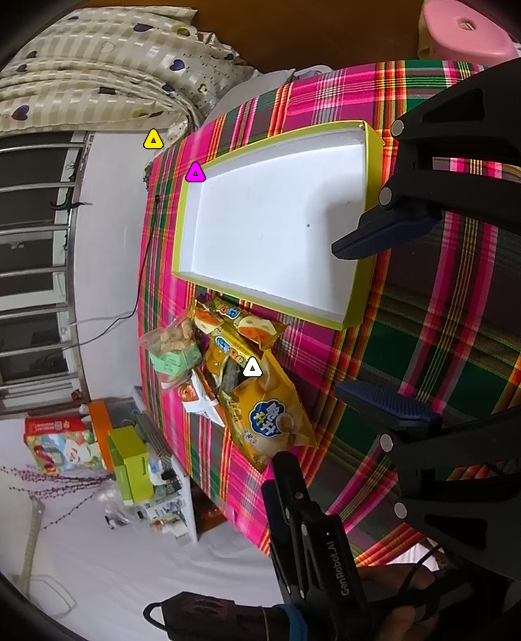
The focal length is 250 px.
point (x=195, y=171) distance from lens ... 27.8 cm.
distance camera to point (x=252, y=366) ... 24.4 cm.
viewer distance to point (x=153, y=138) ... 59.1 cm.
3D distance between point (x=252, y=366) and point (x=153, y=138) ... 84.5 cm.
